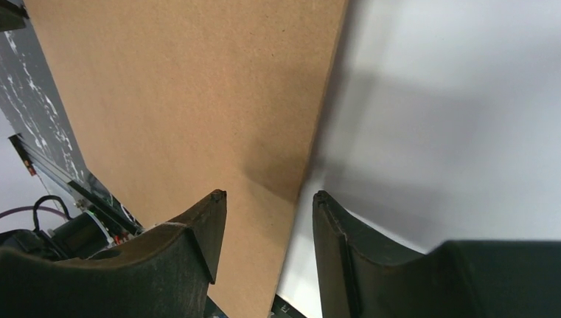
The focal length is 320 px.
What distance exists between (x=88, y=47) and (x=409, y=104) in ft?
0.752

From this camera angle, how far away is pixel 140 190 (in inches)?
12.03

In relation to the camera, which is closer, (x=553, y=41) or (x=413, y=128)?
(x=553, y=41)

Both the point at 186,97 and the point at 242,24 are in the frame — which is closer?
the point at 242,24

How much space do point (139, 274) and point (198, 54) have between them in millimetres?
118

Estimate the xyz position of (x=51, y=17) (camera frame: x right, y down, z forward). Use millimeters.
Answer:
(-182, -113, 253)

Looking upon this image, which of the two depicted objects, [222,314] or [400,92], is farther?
[222,314]

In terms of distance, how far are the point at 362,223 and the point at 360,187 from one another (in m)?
0.052

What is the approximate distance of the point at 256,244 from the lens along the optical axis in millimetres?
201

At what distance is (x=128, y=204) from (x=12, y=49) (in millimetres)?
221

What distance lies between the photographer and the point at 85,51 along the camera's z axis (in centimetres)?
24.0

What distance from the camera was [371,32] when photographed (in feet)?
0.365

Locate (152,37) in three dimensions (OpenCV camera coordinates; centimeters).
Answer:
(-6.8, -6.5, 17.1)

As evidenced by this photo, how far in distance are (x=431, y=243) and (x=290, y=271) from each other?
0.341 feet

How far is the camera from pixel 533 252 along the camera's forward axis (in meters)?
0.033

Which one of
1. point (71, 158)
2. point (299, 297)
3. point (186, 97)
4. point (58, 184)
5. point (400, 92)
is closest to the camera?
point (400, 92)

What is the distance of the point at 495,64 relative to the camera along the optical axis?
0.094 meters

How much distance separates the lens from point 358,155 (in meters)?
0.140

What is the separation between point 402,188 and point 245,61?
0.086m

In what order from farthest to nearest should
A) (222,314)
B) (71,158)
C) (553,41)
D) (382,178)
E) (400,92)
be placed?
(71,158)
(222,314)
(382,178)
(400,92)
(553,41)

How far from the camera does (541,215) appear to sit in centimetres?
10.6

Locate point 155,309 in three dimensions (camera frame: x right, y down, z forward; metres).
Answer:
(-0.026, 0.031, 0.066)

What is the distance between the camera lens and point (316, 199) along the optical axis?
0.426 ft
